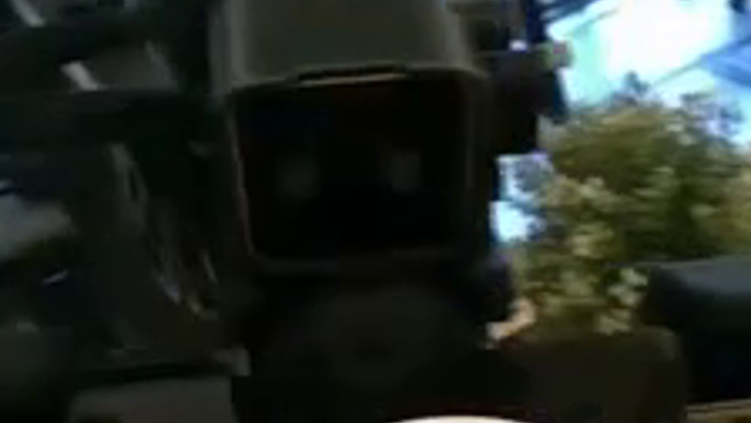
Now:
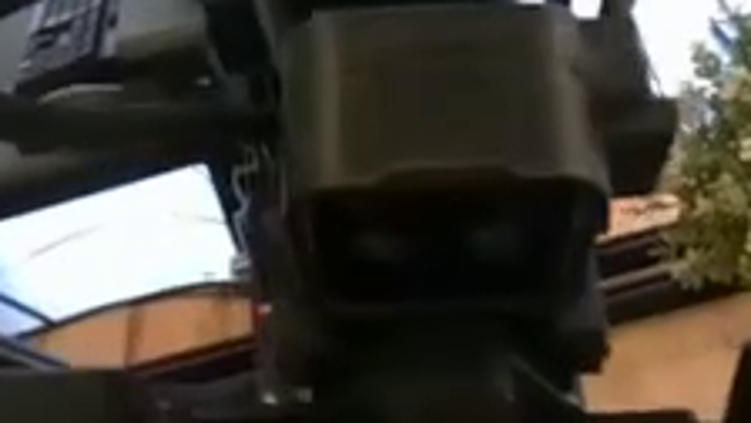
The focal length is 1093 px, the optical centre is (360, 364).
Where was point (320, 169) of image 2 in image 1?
moved
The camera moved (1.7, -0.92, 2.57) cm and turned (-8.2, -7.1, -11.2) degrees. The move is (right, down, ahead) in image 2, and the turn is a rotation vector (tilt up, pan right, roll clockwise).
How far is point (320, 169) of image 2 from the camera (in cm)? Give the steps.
Match in image 1: it moved, so can't triangulate
Estimated depth ≈ 17.1 cm
